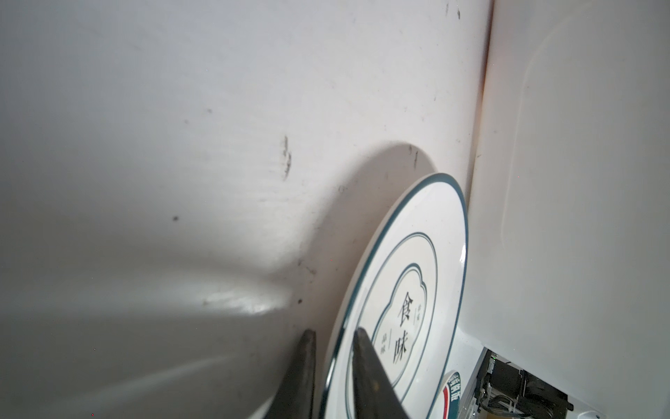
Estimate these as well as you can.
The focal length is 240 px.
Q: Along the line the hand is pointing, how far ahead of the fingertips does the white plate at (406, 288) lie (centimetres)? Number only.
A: 4.4
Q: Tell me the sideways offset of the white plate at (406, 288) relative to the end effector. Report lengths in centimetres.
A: 4.5 right
